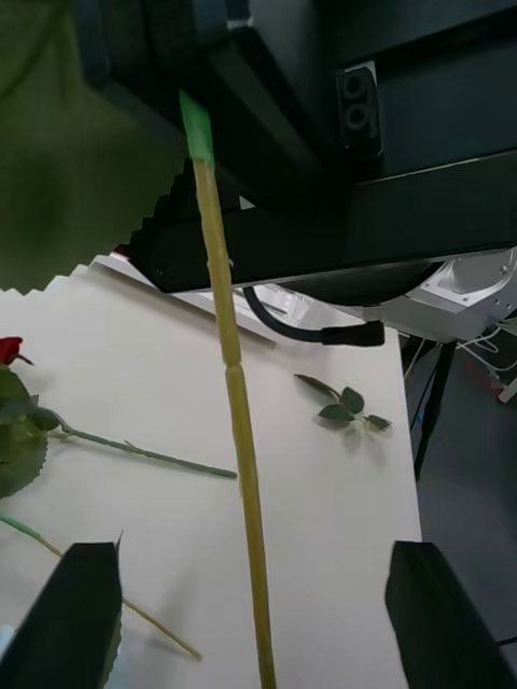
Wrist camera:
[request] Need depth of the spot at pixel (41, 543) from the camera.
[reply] about 31.7 cm
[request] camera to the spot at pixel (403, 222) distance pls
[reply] about 9.7 cm
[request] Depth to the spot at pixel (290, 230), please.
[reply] about 10.7 cm
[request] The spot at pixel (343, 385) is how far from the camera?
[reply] about 63.8 cm
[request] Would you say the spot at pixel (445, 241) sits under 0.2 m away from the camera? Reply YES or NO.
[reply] YES
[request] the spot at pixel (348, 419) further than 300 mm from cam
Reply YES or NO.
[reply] YES
